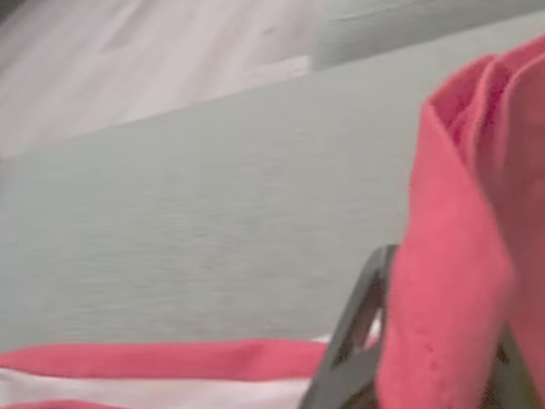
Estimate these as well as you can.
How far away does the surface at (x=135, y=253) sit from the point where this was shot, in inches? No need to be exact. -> 12 in
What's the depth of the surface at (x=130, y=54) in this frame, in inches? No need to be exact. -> 69 in
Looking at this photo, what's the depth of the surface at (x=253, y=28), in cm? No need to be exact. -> 151 cm
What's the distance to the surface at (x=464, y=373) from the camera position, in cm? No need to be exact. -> 7 cm
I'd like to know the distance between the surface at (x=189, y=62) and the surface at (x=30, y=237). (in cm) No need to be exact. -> 121 cm
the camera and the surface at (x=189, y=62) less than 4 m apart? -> Yes
